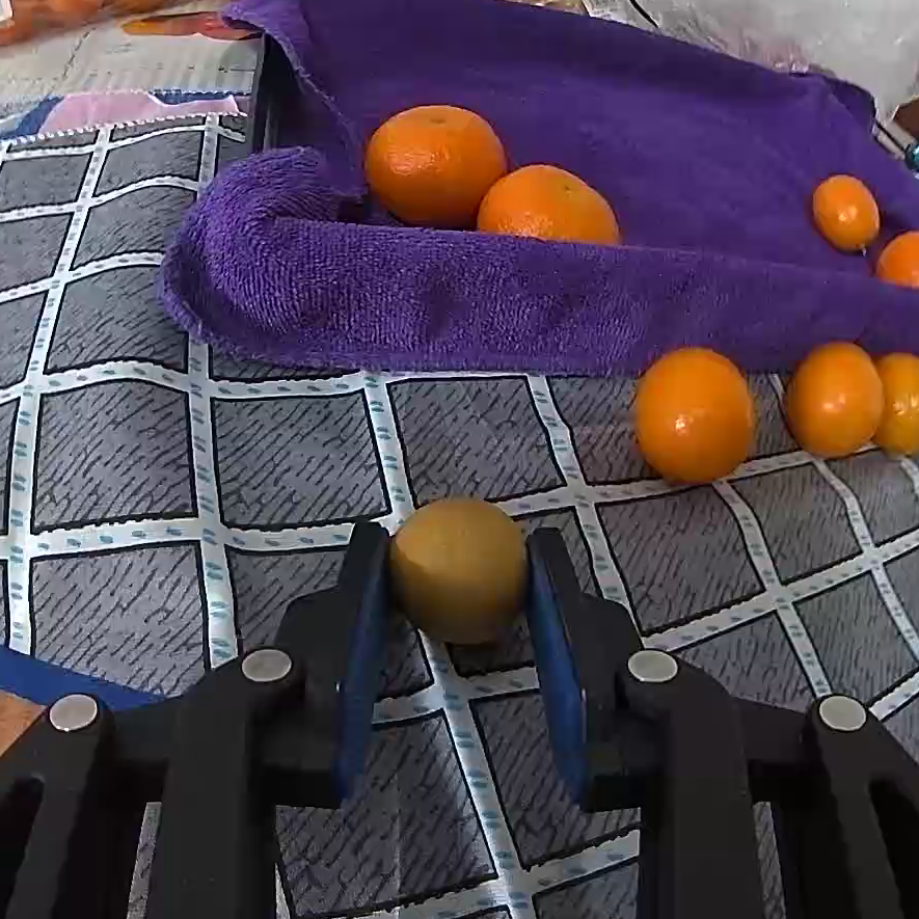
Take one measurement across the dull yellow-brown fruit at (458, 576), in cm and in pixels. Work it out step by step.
Real size ≈ 2.6 cm
Opposite edges: (458, 498), (458, 645)
Size in the image = 645 - 498 = 147 px
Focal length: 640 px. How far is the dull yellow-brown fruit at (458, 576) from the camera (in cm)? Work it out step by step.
Depth = focal length * real size / size in the image = 640 * 2.6 / 147 = 11.3 cm
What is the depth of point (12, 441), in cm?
11.5
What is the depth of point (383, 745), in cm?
9.8
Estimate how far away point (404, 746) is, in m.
0.098
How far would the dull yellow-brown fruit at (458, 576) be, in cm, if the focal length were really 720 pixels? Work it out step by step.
Depth = focal length * real size / size in the image = 720 * 2.6 / 147 = 12.7 cm
